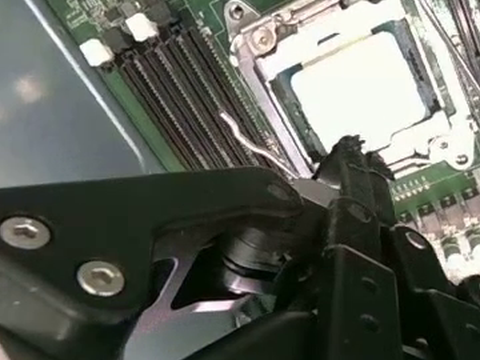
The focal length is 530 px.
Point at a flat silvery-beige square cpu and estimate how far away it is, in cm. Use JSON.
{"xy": [360, 88], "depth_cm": 20.3}
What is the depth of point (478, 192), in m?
0.233
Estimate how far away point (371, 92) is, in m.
0.203
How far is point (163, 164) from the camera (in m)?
0.230
